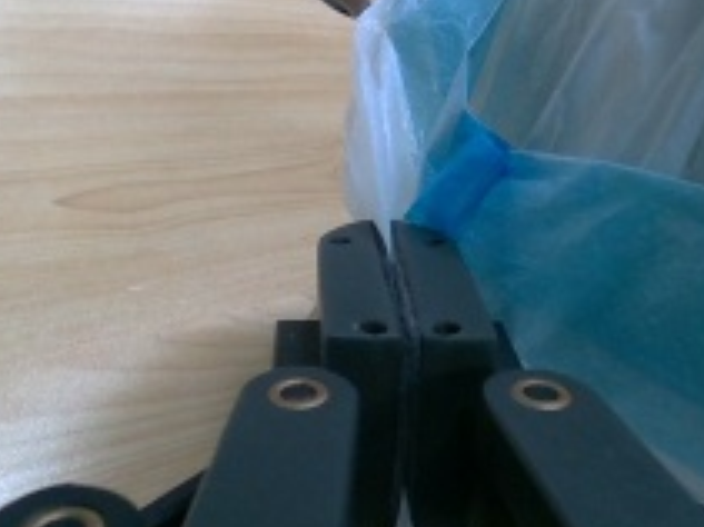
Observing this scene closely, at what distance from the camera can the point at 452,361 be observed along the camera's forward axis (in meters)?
0.085

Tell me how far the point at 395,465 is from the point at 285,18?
0.332 metres

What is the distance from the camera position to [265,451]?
0.214ft

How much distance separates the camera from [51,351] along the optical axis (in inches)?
7.88

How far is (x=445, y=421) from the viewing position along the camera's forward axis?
0.283 ft

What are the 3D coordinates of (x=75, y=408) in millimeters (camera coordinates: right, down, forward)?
(-76, 40, 194)

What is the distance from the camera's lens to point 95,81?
10.87 inches

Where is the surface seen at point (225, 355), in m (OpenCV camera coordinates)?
(-0.041, 0.030, 0.232)

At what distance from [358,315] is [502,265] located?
56 mm

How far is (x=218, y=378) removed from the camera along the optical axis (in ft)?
0.736

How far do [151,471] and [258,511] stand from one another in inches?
5.84

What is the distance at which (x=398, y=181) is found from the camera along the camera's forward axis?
136 millimetres

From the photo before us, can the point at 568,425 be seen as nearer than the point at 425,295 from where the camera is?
Yes

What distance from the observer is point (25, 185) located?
230 mm

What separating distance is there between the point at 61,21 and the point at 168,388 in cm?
16.2

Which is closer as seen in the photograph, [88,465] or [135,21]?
[88,465]

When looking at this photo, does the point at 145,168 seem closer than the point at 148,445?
No

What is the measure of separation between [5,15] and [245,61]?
0.103 meters

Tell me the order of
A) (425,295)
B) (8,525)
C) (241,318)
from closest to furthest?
(8,525)
(425,295)
(241,318)

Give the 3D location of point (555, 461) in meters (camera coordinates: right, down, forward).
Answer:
(0.018, 0.018, 0.065)

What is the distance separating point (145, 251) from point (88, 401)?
0.060m

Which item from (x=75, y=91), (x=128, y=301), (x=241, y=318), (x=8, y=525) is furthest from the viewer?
(x=75, y=91)

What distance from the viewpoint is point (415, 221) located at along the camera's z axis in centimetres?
12.6
